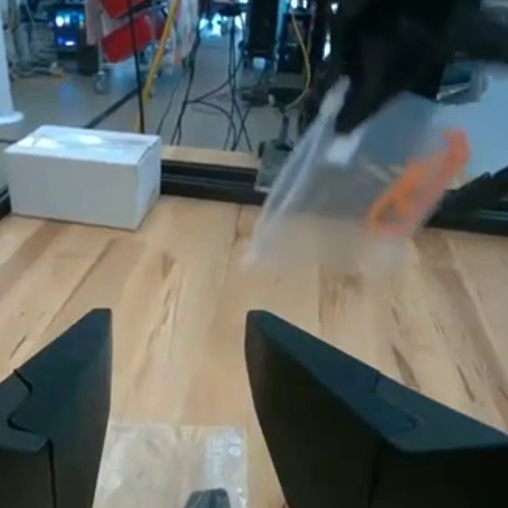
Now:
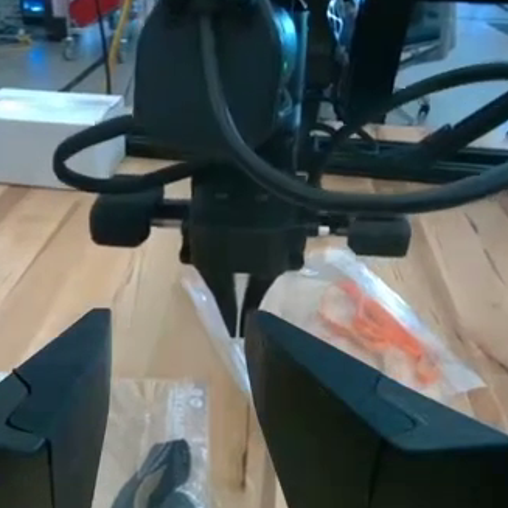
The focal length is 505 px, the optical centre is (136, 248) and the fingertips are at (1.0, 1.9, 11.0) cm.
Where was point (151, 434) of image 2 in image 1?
[190, 482]
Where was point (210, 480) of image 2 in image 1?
out of view
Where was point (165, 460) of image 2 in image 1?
out of view
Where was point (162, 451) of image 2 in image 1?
[201, 500]
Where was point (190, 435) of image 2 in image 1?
[229, 485]
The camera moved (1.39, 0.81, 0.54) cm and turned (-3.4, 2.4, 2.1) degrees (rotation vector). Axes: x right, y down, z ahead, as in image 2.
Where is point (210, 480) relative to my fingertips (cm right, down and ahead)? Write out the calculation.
Same point in image 1: out of view, so can't triangulate
Estimated depth ≈ 28.0 cm
Right of the camera ≈ 4.2 cm
Down from the camera ≈ 13.0 cm
From the fingertips = (right, down, depth) - fingertips = (4.2, 13.0, 28.0) - (1.0, 1.9, 11.0) = (3.2, 11.1, 17.0) cm
Between the fingers? no
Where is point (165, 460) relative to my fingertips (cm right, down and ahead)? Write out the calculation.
Same point in image 1: out of view, so can't triangulate
Estimated depth ≈ 28.2 cm
Right of the camera = (x - centre x) · depth / focal length = (165 - 136) · 28.2 / 505 = 1.6 cm
Down from the camera = (y - centre y) · depth / focal length = (460 - 248) · 28.2 / 505 = 11.8 cm
From the fingertips = (right, down, depth) - fingertips = (1.6, 11.8, 28.2) - (1.0, 1.9, 11.0) = (0.6, 9.9, 17.2) cm
Between the fingers? no
